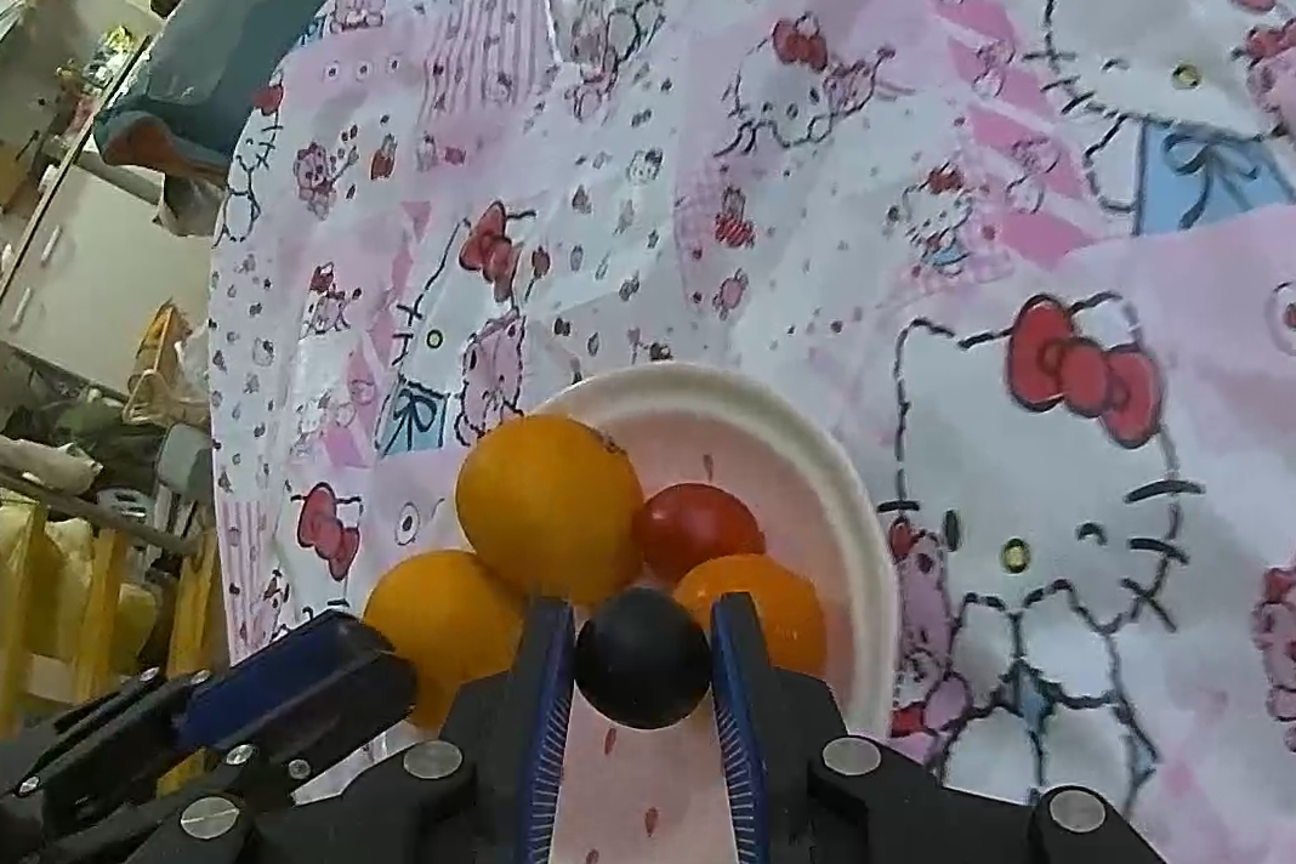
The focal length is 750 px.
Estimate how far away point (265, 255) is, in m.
0.46
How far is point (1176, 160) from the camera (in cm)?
15.6
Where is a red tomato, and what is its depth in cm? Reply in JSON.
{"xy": [694, 522], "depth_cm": 21.1}
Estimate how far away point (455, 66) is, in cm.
42.3
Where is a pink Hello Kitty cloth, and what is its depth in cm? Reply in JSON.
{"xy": [1098, 56], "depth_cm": 18.1}
